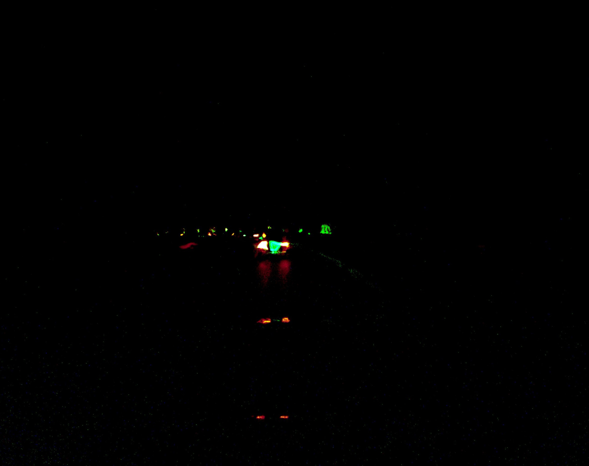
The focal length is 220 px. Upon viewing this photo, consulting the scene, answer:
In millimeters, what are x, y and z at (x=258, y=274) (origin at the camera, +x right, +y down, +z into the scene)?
(-1484, 1574, 8194)

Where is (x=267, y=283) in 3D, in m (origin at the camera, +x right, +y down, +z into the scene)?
(-0.97, 1.61, 6.88)

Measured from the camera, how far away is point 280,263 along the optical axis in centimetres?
1118

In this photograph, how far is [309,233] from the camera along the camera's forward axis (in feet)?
102

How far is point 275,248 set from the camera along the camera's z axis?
12325mm

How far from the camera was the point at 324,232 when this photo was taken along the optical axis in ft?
92.4

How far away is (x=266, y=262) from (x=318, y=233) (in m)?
17.0

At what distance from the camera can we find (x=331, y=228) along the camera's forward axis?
1112 inches

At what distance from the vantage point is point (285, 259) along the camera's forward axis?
12238 mm

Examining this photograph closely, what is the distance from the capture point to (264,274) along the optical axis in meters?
8.03

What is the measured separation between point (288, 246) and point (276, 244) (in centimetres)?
70

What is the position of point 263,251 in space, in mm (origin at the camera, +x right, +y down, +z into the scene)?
(-1940, 1079, 12238)

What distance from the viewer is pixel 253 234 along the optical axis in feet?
184

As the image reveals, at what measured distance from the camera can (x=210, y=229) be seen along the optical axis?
72.5 metres
